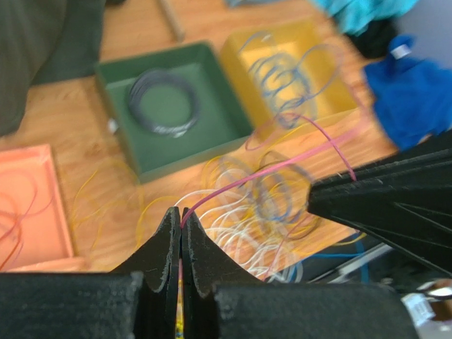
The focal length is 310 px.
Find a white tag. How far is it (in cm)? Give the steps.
Position in the image: (416, 303)
Edge pixels: (411, 294), (425, 321)
Span in the image = √((425 − 411)² + (321 − 294)²) = 30 px
True span ≈ 4.7 cm
Distance = focal length × true span / span in the image = 310 × 4.7 / 30 = 48.6 cm
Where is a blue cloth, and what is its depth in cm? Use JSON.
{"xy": [416, 88], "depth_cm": 60.3}
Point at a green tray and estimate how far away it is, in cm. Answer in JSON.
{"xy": [158, 153], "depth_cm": 49.7}
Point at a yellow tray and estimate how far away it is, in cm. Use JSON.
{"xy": [293, 37], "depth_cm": 62.2}
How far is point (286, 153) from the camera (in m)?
0.552
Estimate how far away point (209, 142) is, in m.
0.523
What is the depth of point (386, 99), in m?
0.620
